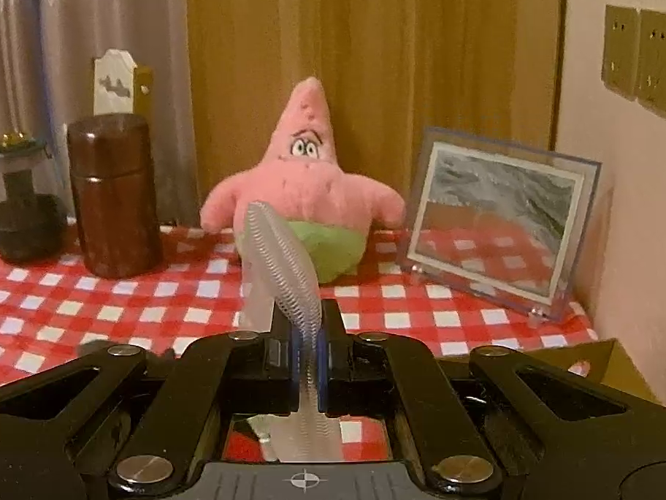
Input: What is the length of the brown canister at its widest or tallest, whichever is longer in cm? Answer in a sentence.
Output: Taking its longest dimension, the brown canister measures about 21.0 cm.
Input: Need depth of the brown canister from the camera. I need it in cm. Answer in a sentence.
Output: The depth of the brown canister is 63.7 cm.
